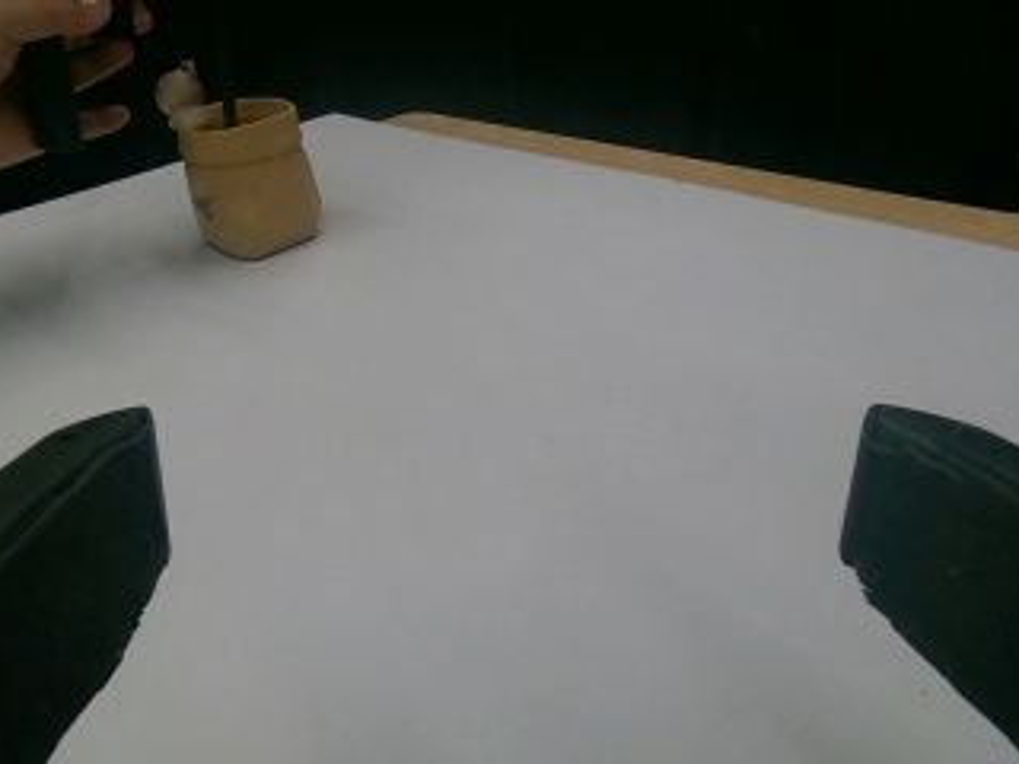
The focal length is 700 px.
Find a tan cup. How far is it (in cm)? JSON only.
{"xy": [249, 170], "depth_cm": 39.0}
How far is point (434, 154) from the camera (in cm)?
55.5
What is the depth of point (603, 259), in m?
0.372
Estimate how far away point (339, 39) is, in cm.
81.4
